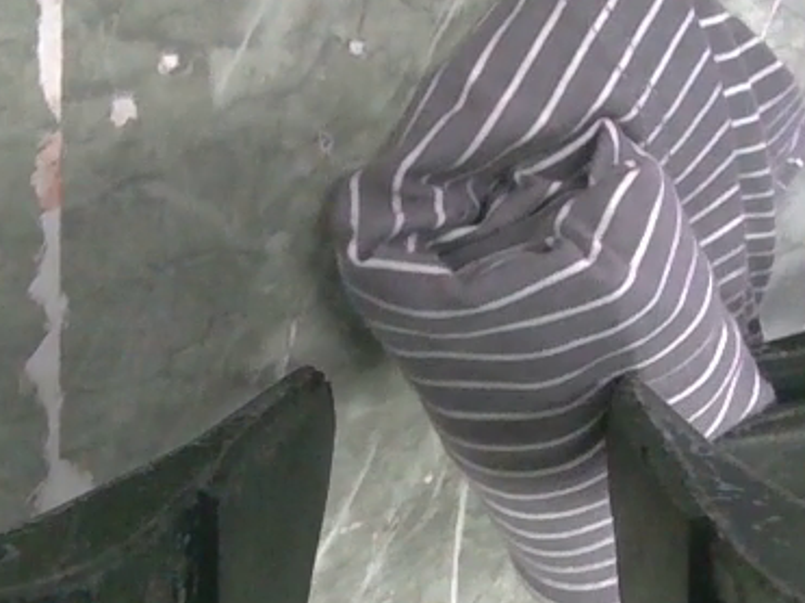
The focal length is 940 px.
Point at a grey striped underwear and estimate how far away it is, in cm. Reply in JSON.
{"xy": [556, 215], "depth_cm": 14.4}
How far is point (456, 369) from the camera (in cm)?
14.5
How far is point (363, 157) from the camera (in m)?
0.15
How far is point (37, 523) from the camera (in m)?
0.09
